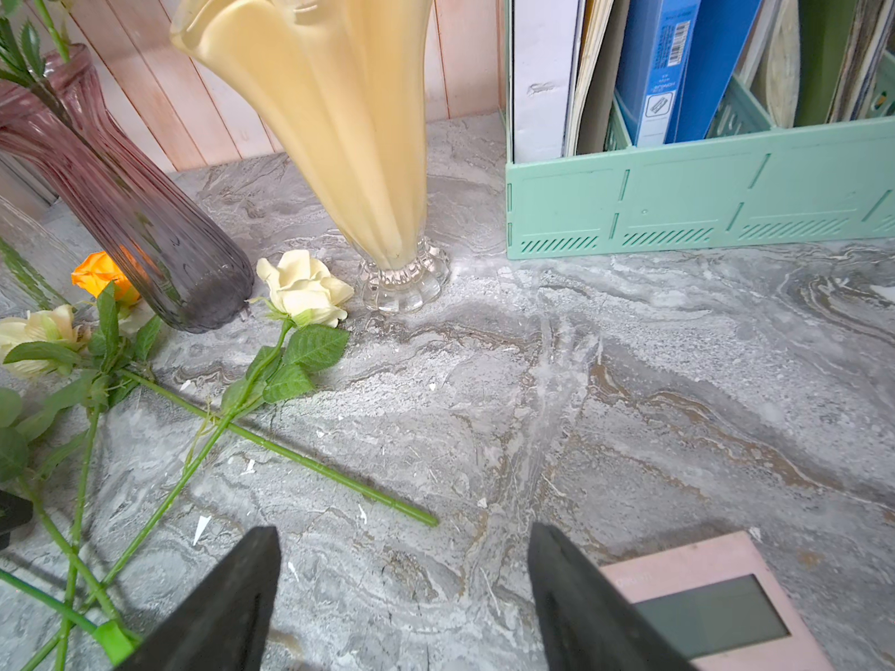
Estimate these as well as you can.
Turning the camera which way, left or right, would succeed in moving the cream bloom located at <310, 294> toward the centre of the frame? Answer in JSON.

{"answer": "left"}

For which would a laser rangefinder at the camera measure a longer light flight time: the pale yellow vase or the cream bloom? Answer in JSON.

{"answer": "the cream bloom"}

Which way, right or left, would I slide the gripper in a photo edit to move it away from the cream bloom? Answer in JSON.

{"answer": "right"}

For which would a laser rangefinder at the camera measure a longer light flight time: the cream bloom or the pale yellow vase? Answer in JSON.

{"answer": "the cream bloom"}

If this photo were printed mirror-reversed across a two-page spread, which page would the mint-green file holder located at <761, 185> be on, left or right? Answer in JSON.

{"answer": "left"}

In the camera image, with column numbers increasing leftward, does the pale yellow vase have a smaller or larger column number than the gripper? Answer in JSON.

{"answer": "larger"}

